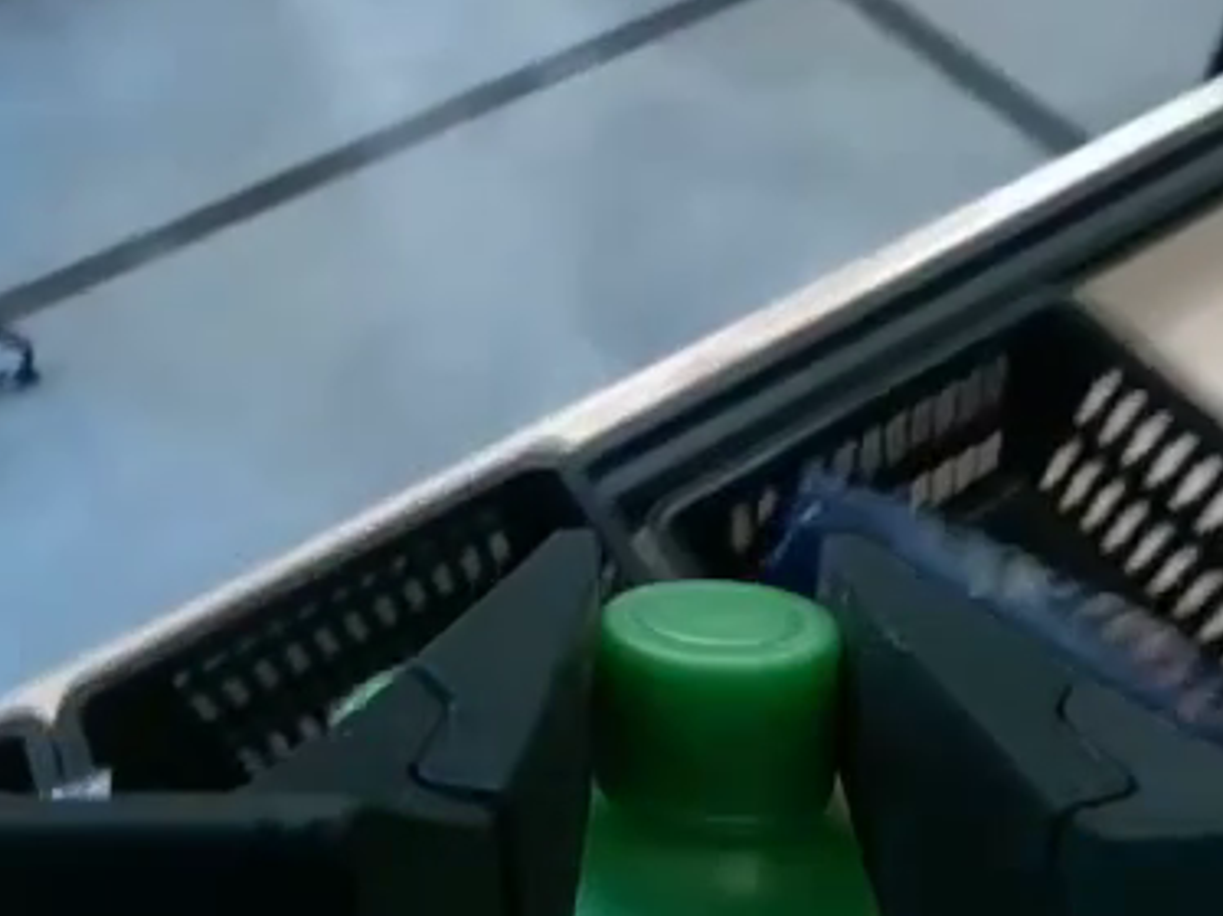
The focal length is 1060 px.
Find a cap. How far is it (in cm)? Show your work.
Location: (714, 652)
Edge pixels: (596, 701), (835, 701)
Apparent size = 835 - 596 = 239 px
Real size ~ 1.9 cm
Depth = focal length * real size / apparent size = 1060 * 1.9 / 239 = 8.4 cm
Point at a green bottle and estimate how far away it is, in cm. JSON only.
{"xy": [727, 911], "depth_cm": 8.4}
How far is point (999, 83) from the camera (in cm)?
163.4
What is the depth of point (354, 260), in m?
1.543
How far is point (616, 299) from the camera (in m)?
1.438
